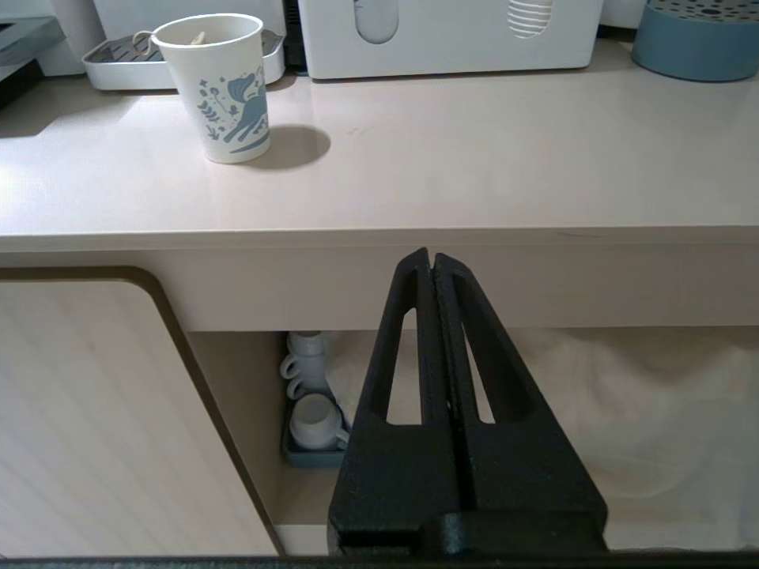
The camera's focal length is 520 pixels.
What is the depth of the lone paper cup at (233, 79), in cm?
37.1
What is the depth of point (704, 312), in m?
0.39
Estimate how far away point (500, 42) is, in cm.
49.4
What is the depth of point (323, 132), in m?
0.43
